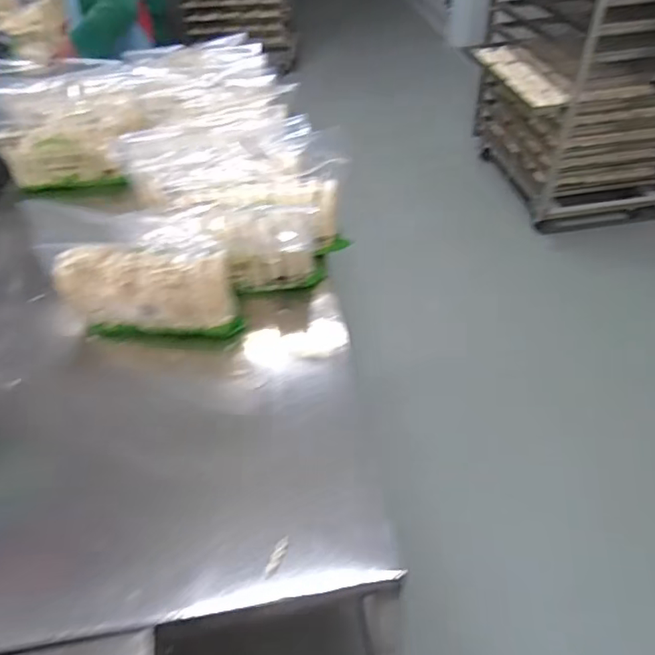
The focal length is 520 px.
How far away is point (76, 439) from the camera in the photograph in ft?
2.697

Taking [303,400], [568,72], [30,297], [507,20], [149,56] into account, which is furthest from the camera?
[507,20]

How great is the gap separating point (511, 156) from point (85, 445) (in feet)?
7.633

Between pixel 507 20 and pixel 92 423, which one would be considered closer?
pixel 92 423

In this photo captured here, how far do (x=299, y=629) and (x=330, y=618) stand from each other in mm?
75

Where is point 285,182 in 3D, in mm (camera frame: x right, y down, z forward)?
(-82, -283, 1016)

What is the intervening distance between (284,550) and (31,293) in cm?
77.7

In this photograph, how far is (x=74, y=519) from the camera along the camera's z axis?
73.7cm

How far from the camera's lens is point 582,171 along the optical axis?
2238 millimetres

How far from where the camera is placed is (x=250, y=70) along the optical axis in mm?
1401

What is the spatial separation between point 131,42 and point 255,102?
1.163 m

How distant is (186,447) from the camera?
809 mm

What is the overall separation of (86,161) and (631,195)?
2.349 metres

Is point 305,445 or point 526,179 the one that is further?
point 526,179

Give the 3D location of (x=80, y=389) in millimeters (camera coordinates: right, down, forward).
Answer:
(-417, 104, 876)

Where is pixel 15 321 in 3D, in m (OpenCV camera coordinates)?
(-0.606, -0.011, 1.012)

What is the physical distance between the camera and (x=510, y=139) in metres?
2.499

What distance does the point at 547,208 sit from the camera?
7.228 ft

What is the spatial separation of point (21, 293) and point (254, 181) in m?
0.530

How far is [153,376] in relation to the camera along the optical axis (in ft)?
2.919

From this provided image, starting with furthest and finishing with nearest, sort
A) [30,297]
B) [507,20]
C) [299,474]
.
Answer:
[507,20], [30,297], [299,474]

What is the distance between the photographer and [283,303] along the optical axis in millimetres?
1007

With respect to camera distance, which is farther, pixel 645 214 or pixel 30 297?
pixel 645 214
